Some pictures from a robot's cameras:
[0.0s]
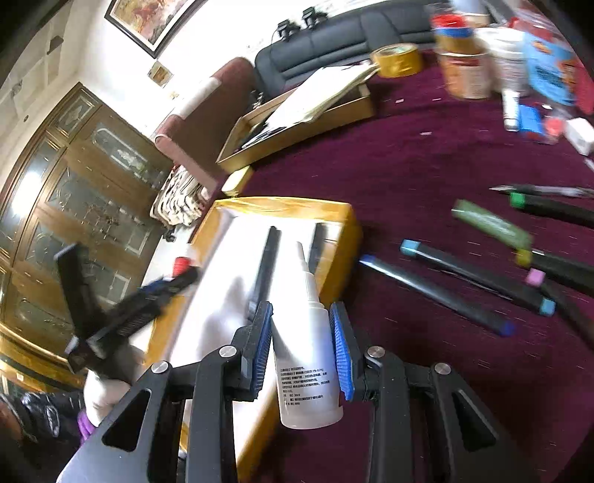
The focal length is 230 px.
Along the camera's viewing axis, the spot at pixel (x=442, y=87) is 24.7 cm out.
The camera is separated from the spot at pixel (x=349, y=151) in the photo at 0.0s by 28.8 cm.
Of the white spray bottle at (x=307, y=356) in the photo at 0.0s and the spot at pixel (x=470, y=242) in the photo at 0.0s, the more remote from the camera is the spot at pixel (x=470, y=242) in the photo at 0.0s.
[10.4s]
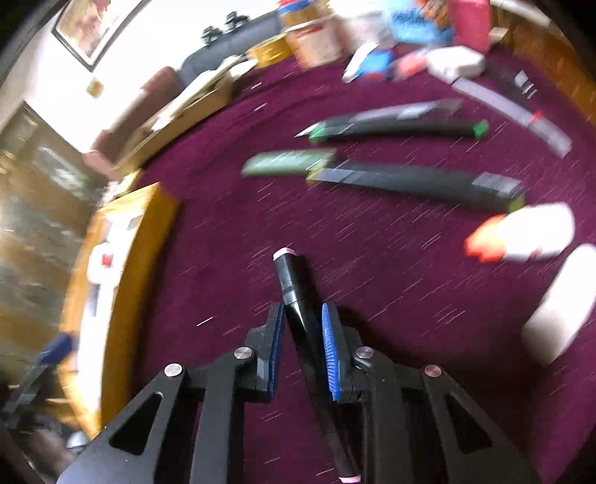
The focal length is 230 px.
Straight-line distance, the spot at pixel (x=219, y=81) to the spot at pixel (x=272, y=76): 9.5 cm.
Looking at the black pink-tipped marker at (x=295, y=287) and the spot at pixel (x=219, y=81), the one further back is the spot at pixel (x=219, y=81).
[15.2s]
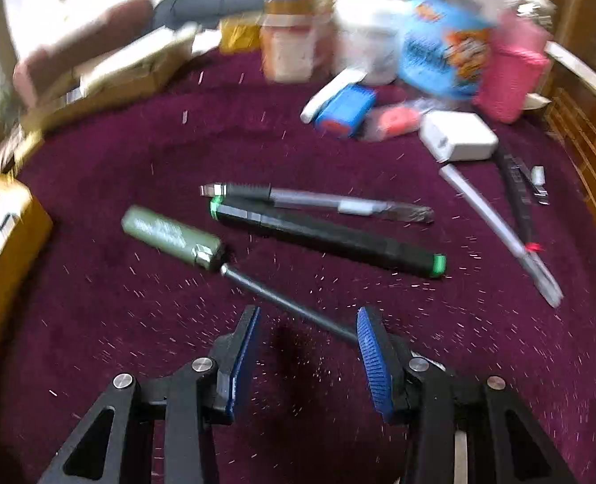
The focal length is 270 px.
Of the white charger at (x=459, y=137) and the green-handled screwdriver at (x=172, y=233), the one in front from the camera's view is the green-handled screwdriver.
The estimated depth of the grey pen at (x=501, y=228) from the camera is 16.1 cm.
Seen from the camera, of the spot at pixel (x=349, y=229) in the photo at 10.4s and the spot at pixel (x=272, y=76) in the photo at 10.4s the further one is the spot at pixel (x=272, y=76) in the photo at 10.4s.
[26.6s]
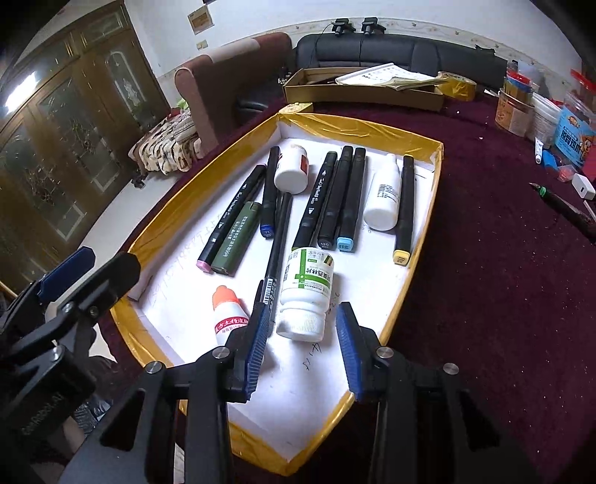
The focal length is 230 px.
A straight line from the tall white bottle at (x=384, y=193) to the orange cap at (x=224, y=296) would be 15.0 cm long.
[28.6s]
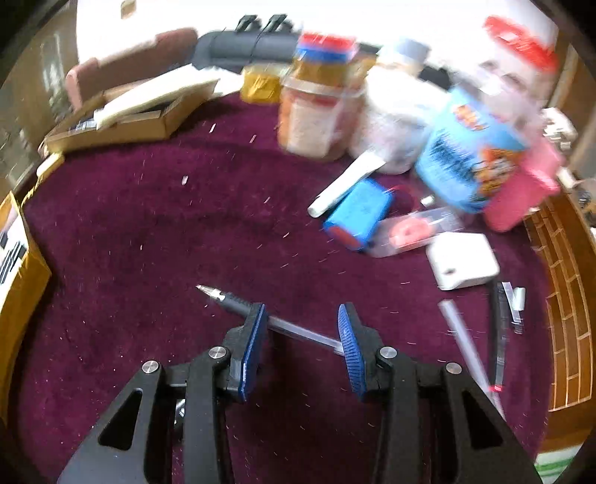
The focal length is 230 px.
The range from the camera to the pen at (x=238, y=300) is 14.4 cm.
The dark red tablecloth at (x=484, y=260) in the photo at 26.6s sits 15.6 cm from the camera.
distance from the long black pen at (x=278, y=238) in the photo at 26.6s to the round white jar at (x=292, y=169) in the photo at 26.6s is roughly 7.0 cm
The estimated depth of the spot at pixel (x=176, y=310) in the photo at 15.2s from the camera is 14.4 cm.
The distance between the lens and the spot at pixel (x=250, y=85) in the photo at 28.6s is 29.5 cm.
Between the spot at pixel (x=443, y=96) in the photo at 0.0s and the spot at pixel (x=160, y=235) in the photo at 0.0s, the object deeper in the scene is the spot at pixel (x=160, y=235) in the photo at 0.0s.
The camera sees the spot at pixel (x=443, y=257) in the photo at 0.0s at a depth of 15.7 cm.
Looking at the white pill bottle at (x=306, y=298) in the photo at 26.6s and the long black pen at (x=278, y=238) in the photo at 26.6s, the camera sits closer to the white pill bottle.
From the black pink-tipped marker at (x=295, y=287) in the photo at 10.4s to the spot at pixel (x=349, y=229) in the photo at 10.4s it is 5.1 cm.
